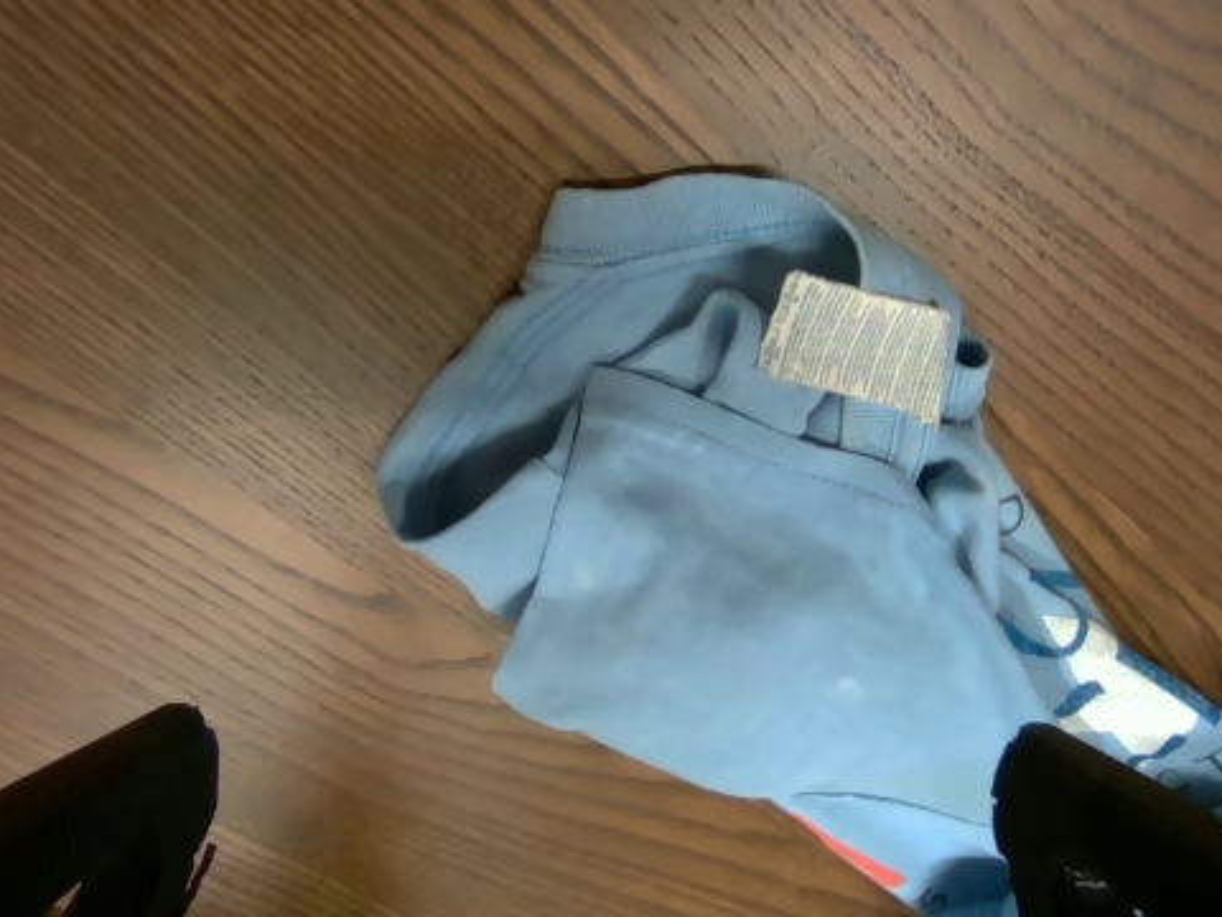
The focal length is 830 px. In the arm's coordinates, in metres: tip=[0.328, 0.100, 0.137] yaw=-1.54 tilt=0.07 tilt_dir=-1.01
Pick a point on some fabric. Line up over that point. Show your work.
Fabric: at (765, 556)
Going straight down, the gripper lands at: (576, 379)
Offset right in the image ≈ 0.049 m
Offset up in the image ≈ -0.044 m
Image right, in the arm's axes = (cos(yaw), sin(yaw)) = (cos(-1.54), sin(-1.54)) = (0.031, -1.000)
Image up, in the arm's axes = (-sin(yaw), cos(yaw)) = (1.000, 0.031)
Move = offset right · image right + offset up · image up = 0.049 · (0.031, -1.000) + (-0.044) · (1.000, 0.031) = (-0.042, -0.050) m
Goal = tip + move = (0.328, 0.100) + (-0.042, -0.050) = (0.286, 0.050) m
Length of the move = √((-0.042)² + (-0.050)²) = 0.065 m
Lined up to begin with (within 0.02 m)? 0.065 ≥ 0.02, so no
